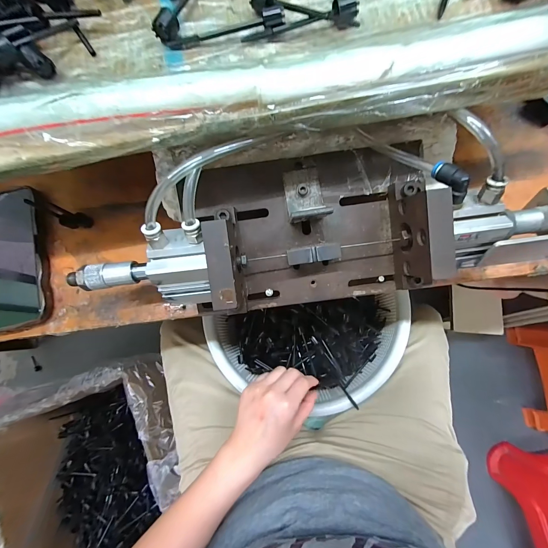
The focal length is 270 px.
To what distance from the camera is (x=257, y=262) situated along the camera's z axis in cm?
28.4

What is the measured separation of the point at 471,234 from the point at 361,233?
93 millimetres

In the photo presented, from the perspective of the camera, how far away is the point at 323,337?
44.6 centimetres

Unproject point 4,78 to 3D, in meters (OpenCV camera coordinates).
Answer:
(-0.194, -0.141, 0.204)

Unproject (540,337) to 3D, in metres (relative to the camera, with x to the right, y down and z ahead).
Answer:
(0.846, 0.201, 0.848)

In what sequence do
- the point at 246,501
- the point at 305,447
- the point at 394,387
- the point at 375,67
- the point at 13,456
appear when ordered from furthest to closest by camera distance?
the point at 13,456 > the point at 394,387 > the point at 305,447 > the point at 246,501 > the point at 375,67

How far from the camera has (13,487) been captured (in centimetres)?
55.1

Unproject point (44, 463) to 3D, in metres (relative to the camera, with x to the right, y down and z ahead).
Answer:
(-0.506, 0.419, 0.612)

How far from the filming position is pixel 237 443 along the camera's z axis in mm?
303

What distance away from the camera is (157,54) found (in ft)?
0.693

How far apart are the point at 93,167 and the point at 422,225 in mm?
374

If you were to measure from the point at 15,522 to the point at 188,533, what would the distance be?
518 mm

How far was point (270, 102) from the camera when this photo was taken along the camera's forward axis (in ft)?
0.625

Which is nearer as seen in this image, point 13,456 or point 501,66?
point 501,66

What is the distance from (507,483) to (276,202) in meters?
1.168

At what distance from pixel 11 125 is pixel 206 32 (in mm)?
155

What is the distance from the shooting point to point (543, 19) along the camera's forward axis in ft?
0.602

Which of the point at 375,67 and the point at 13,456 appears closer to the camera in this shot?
the point at 375,67

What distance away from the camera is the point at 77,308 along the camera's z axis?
318 millimetres

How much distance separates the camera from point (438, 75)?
0.188 meters

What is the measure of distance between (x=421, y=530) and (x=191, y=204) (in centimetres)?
42.0

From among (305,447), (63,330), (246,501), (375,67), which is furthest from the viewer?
(305,447)

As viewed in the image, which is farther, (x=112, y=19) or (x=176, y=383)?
(x=176, y=383)
